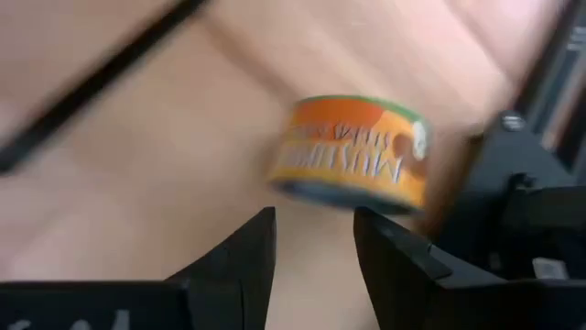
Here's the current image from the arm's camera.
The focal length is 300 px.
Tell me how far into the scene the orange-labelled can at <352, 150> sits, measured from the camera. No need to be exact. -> 10 cm
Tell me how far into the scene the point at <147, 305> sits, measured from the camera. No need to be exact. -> 4 cm
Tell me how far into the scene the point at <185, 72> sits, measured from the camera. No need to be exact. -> 14 cm
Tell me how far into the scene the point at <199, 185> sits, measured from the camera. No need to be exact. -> 14 cm
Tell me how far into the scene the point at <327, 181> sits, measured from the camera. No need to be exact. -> 10 cm
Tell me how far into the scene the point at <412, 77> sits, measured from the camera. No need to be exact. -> 19 cm
